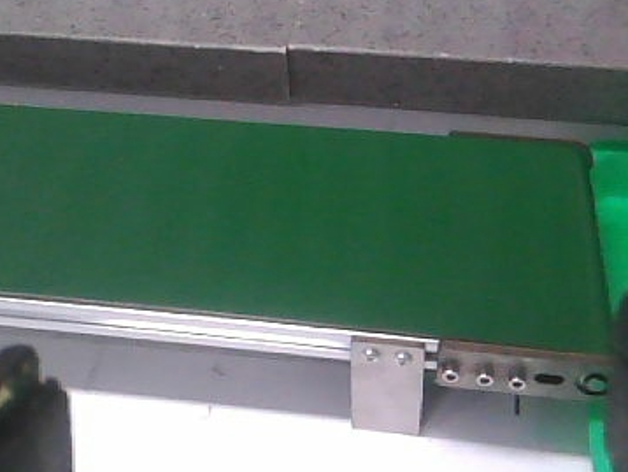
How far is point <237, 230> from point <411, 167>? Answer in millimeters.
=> It's about 104 mm.
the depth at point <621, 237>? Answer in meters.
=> The depth is 0.530 m.
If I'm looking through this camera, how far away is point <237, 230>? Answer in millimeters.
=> Maybe 441 mm.
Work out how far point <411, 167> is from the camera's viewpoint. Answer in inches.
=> Point <411, 167> sits about 18.6 in away.
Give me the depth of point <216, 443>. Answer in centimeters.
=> The camera is 43.7 cm from point <216, 443>.
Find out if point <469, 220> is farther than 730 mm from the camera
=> No.
